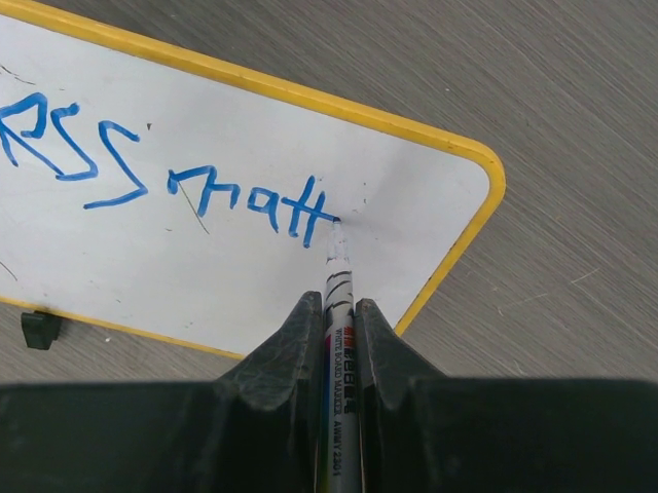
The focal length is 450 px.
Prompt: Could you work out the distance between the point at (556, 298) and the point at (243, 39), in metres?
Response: My estimate is 0.324 m.

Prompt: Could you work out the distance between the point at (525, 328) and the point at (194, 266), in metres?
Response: My estimate is 0.269 m.

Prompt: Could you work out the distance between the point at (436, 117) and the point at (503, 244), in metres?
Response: My estimate is 0.116 m.

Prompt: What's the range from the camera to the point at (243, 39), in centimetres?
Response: Approximately 33.8 cm.

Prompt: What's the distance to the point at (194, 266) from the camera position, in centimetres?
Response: Somewhere near 22.9 cm.

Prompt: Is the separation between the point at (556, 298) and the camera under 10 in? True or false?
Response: False.

